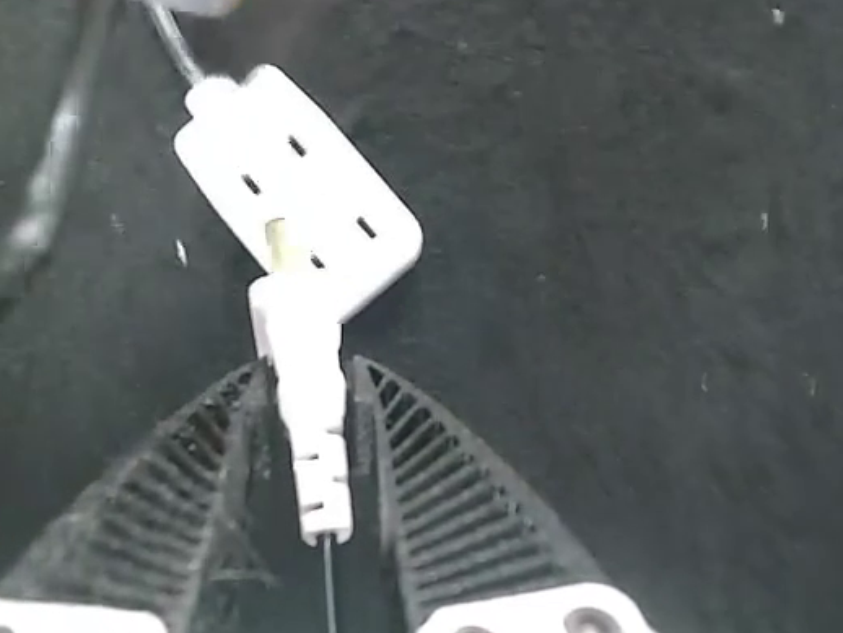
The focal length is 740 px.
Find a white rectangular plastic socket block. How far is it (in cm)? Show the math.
Position in the image: (262, 152)
Edge pixels: (236, 234), (347, 138)
Size in pixels = √((347 - 236)² + (234 - 138)²) = 147 px
Real size ≈ 3.0 cm
Depth = focal length × real size / size in pixels = 740 × 3.0 / 147 = 15.1 cm
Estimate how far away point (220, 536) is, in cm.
9.1
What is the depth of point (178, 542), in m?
0.087
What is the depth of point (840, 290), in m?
0.165
